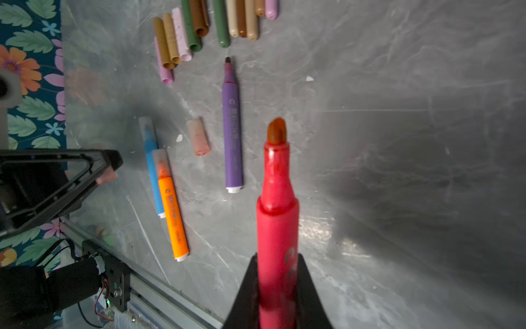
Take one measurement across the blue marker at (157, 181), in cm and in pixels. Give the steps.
Real span: about 13.4 cm
Endpoints: (144, 117), (165, 217)
Span in pixels = sqrt((165 - 144)^2 + (217 - 117)^2) = 102 px
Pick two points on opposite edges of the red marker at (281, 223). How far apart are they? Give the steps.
Real span: about 1.3 cm
Endpoints: (257, 223), (298, 223)
Span in pixels = 298 - 257 = 41 px
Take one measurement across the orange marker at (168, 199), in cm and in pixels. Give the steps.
Real span: about 13.5 cm
Endpoints: (158, 149), (182, 260)
Span in pixels = sqrt((182 - 158)^2 + (260 - 149)^2) = 114 px
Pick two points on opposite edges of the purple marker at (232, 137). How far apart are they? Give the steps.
Real span: about 12.3 cm
Endpoints: (228, 57), (235, 192)
Span in pixels = sqrt((235 - 228)^2 + (192 - 57)^2) = 135 px
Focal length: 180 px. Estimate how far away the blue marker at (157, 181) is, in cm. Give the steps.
Depth = focal length * real span / span in pixels = 180 * 13.4 / 102 = 23.6 cm
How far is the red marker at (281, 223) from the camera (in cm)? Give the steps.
Depth = focal length * real span / span in pixels = 180 * 1.3 / 41 = 5.7 cm
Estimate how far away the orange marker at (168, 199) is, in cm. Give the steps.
Depth = focal length * real span / span in pixels = 180 * 13.5 / 114 = 21.3 cm
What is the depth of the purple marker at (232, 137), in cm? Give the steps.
Depth = focal length * real span / span in pixels = 180 * 12.3 / 135 = 16.4 cm
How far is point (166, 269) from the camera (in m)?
0.260
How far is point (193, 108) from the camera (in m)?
0.220
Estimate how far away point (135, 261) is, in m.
0.306
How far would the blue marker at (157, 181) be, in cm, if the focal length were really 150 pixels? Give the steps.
Depth = focal length * real span / span in pixels = 150 * 13.4 / 102 = 19.7 cm
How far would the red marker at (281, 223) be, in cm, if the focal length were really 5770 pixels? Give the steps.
Depth = focal length * real span / span in pixels = 5770 * 1.3 / 41 = 183.0 cm
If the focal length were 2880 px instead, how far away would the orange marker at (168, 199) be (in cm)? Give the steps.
Depth = focal length * real span / span in pixels = 2880 * 13.5 / 114 = 341.1 cm
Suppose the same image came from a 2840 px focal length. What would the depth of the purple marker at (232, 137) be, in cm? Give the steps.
Depth = focal length * real span / span in pixels = 2840 * 12.3 / 135 = 258.8 cm
